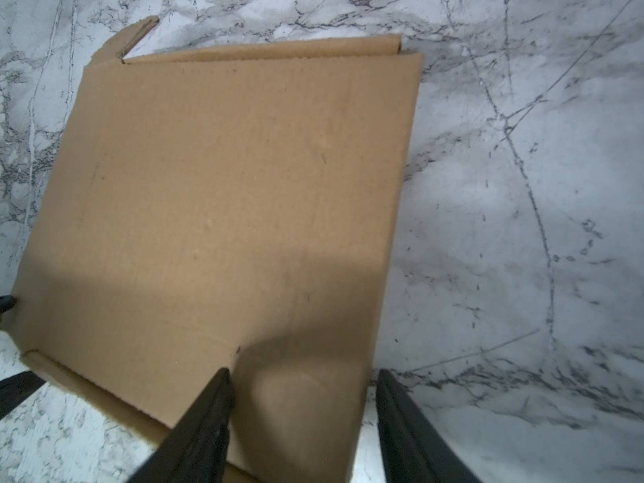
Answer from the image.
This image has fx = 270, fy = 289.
(1) Which lies at the greater depth: the spot at pixel 50,42 or the spot at pixel 217,362?
Solution: the spot at pixel 50,42
(2) For this image, determine the depth of the spot at pixel 468,345. Roughly is fine.
Solution: 5 inches
(3) depth check: the spot at pixel 335,335 beyond the cardboard seen at 225,188? Reply YES or NO.
Solution: NO
(4) how far away is the spot at pixel 431,393 from the camera in this shot
Roughly is fine.
Solution: 5 inches
(5) which one closer to camera, the spot at pixel 178,34 or the spot at pixel 191,96?
Solution: the spot at pixel 191,96
(6) Based on this photo, what's the distance between the cardboard seen at 225,188 and the spot at pixel 178,34? Roughly is fine.
Solution: 7 inches
